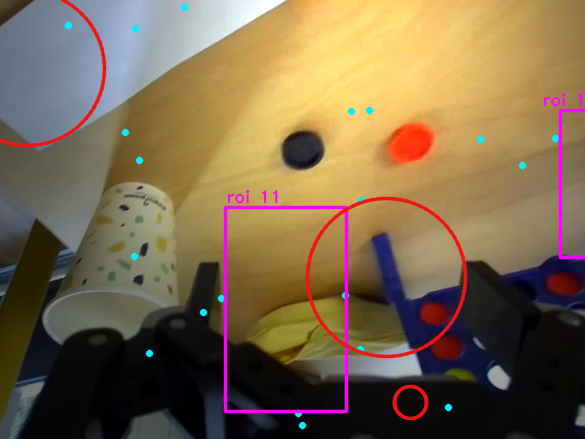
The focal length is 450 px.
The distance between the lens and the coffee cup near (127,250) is 28.8 cm.
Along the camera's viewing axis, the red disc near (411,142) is 33.5 cm out.
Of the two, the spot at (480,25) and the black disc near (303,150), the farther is the black disc near (303,150).
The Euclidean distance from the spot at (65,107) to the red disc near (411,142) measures 24.3 cm.
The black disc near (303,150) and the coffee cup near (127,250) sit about 14.1 cm from each other.
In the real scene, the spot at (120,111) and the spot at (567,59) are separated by 29.7 cm, point to point.
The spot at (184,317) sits 11.6 cm from the camera.
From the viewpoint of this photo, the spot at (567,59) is 30.8 cm away.
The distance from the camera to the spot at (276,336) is 44.7 cm.
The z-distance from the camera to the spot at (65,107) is 28.9 cm.
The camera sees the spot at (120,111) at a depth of 29.6 cm.
